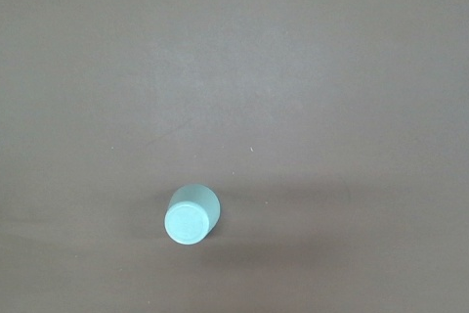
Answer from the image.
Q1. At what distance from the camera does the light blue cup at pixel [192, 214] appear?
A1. roughly 472 mm

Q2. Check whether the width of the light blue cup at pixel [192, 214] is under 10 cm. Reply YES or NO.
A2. YES

